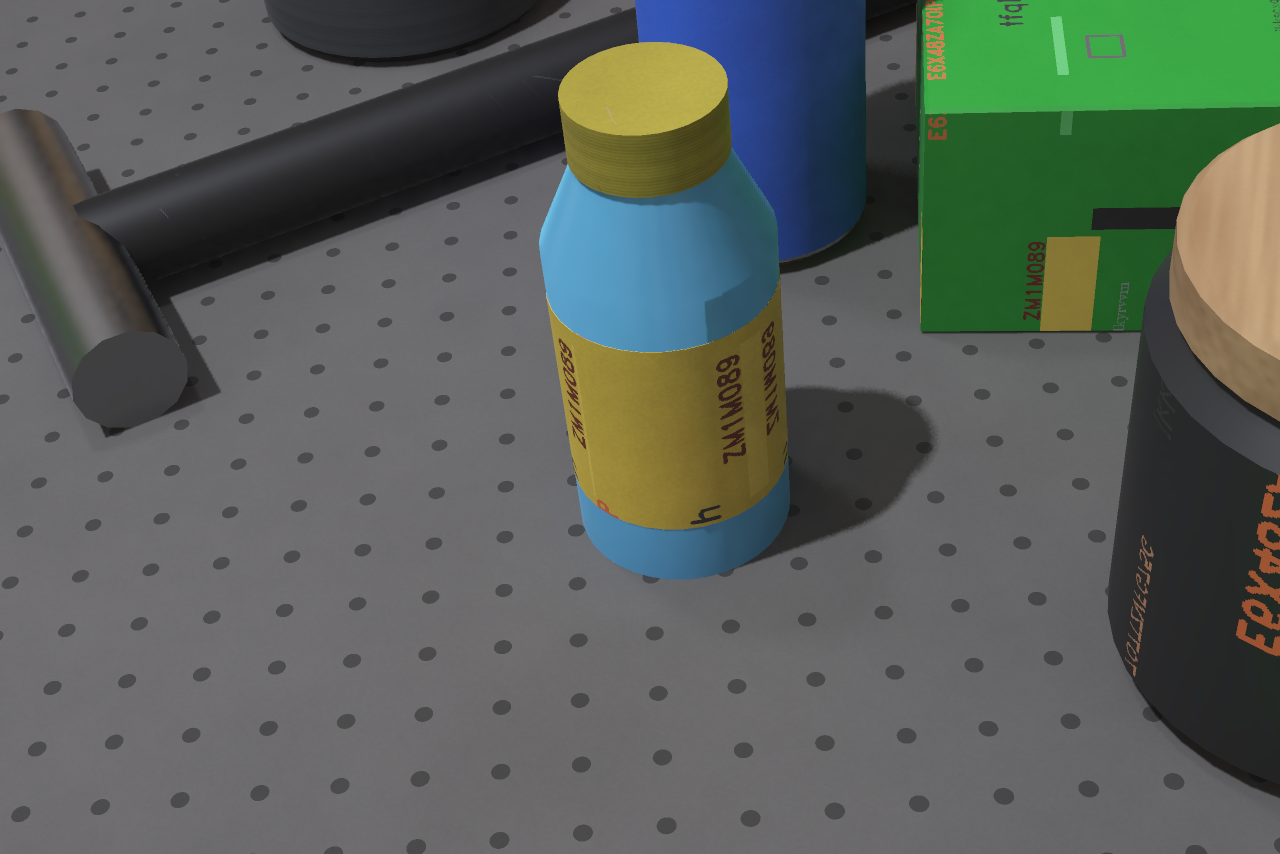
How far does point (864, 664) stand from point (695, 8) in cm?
14.8

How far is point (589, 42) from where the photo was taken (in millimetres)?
484

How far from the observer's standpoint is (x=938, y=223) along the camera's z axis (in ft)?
1.316

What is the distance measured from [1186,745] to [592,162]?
0.497 feet

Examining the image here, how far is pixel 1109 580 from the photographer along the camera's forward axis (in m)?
0.352

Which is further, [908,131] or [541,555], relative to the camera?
[908,131]

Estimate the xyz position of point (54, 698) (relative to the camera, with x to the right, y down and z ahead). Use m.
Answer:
(-0.118, 0.055, 0.365)

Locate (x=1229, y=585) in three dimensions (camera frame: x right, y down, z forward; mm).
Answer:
(96, 26, 296)

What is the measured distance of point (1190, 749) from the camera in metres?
0.332

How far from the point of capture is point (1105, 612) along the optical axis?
35.7 centimetres

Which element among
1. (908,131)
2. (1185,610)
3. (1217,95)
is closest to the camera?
(1185,610)

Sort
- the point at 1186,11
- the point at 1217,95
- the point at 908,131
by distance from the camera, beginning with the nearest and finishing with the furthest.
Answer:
the point at 1217,95, the point at 1186,11, the point at 908,131

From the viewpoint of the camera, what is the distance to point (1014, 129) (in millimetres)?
383

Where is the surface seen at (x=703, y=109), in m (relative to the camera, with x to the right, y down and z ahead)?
(0.011, -0.055, 0.313)

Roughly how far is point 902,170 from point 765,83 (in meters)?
0.077

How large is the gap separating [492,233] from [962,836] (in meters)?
0.212

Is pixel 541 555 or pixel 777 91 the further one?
pixel 777 91

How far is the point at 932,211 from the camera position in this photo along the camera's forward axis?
1.309 ft

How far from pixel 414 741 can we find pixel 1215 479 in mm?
157

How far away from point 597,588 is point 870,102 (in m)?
0.186

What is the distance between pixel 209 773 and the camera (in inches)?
13.71

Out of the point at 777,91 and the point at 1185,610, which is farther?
the point at 777,91

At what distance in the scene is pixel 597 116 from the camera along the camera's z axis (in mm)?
314
